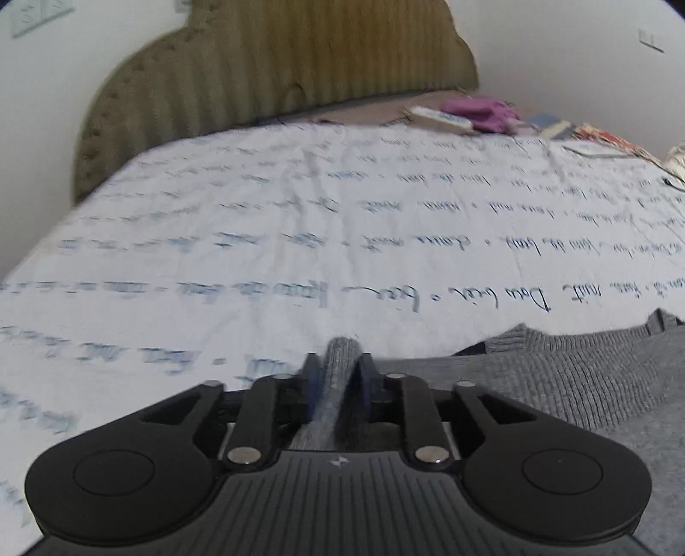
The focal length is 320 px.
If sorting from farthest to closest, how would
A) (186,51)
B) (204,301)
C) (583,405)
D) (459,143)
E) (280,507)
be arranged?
(186,51)
(459,143)
(204,301)
(583,405)
(280,507)

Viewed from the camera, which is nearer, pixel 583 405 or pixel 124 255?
pixel 583 405

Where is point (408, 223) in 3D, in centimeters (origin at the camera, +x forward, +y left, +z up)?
(28.1, -6.4, 5.8)

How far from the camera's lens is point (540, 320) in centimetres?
18.5

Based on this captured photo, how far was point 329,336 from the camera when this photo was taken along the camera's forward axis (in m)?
0.187

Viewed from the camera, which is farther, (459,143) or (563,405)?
(459,143)

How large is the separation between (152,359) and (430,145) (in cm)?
45.7

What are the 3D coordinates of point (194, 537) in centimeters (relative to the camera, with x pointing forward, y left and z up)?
(3.6, 2.3, -4.0)

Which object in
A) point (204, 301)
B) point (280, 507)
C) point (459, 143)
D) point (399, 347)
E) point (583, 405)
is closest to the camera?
point (280, 507)

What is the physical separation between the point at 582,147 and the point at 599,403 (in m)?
0.682

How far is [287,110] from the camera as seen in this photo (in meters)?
0.861

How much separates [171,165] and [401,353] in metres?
0.462

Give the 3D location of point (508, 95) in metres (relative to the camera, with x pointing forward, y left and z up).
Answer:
(1.543, -1.070, 1.206)

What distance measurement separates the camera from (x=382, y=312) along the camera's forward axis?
20.0 cm

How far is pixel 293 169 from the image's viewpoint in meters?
0.384

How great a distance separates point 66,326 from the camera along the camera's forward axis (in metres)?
0.191

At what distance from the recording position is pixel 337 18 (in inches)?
30.81

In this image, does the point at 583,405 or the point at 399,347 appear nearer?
the point at 583,405

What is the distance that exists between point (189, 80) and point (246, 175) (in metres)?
0.505

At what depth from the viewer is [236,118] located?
29.93 inches

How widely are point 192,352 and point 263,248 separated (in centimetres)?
11.1

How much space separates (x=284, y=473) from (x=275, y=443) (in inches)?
0.46

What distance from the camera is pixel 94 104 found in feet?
1.585
